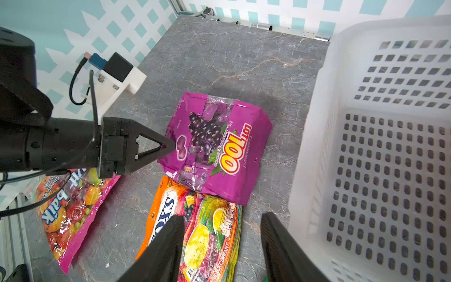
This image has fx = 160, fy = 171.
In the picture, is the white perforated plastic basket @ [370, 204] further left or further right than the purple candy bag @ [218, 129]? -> right
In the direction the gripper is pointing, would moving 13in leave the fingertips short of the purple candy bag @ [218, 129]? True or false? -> false
